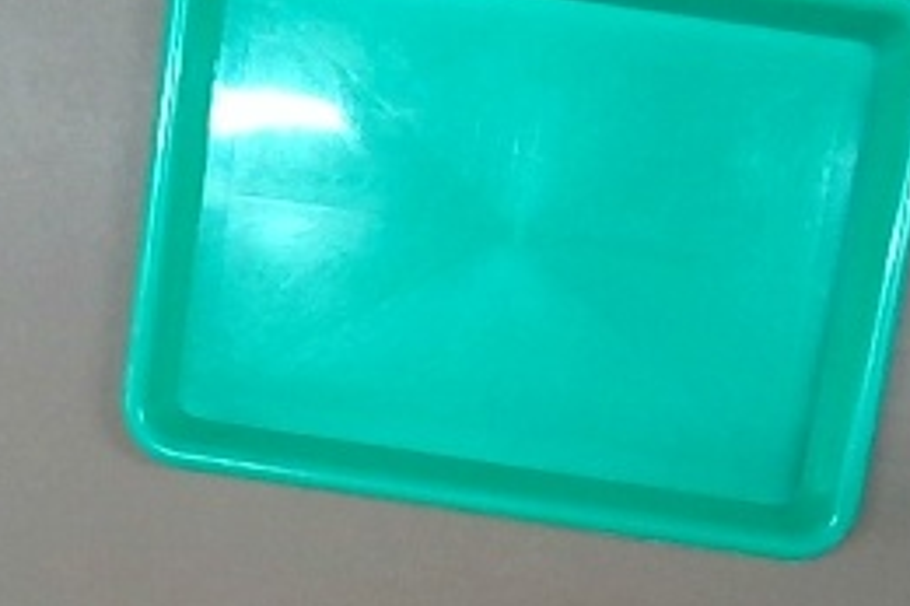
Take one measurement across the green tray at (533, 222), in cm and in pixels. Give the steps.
True size: about 33.4 cm
Edge pixels: (151, 171), (899, 280)
Size in pixels = sqrt((899 - 151)^2 + (280 - 171)^2) = 756 px
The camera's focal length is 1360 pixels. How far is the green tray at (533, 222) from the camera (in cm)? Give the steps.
Depth = focal length * true size / size in pixels = 1360 * 33.4 / 756 = 60.1 cm
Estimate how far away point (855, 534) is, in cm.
63.7
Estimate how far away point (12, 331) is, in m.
0.641
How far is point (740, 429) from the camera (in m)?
0.630
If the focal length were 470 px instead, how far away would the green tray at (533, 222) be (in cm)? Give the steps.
Depth = focal length * true size / size in pixels = 470 * 33.4 / 756 = 20.8 cm
